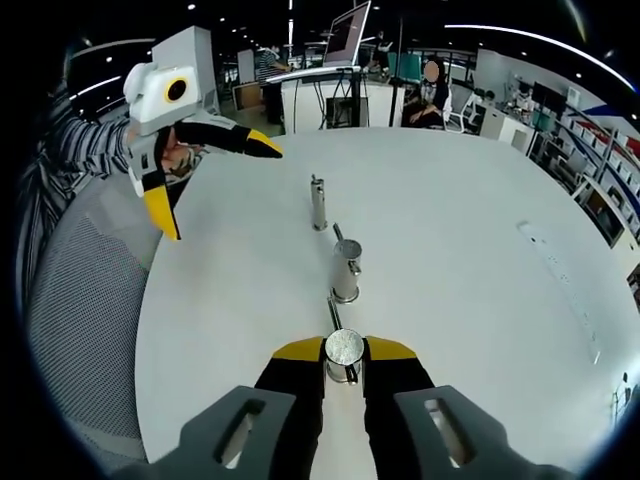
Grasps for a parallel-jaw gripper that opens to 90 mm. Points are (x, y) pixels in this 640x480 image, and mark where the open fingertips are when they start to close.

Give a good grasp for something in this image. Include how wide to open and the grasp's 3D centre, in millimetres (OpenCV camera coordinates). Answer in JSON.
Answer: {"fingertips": [[319, 274], [371, 277]], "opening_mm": 41, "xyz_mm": [10, 25, 167]}

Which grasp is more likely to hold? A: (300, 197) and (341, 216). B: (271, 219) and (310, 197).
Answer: A

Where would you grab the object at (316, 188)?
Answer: [[303, 207], [334, 204]]

